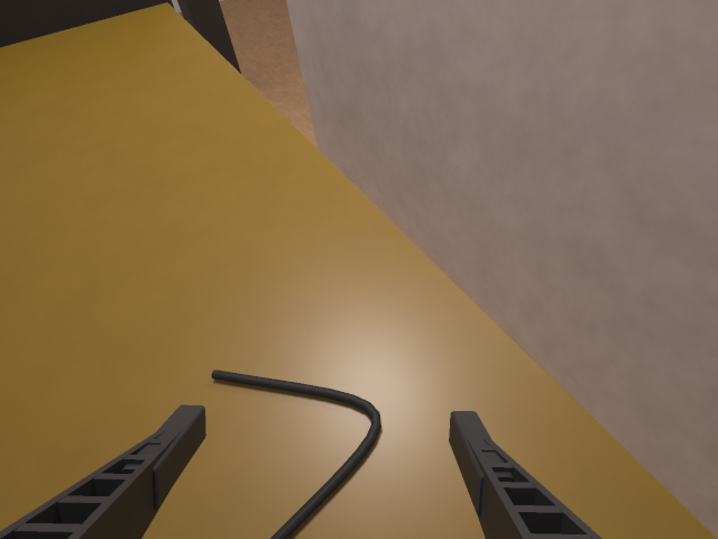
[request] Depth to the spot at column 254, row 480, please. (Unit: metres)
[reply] Around 0.269 m
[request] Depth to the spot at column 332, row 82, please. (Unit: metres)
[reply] Around 1.198 m
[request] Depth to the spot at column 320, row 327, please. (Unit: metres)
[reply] Around 0.343 m
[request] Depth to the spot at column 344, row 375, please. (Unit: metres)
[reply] Around 0.311 m
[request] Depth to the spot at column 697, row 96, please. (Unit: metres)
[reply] Around 0.427 m
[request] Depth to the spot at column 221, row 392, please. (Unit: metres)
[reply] Around 0.313 m
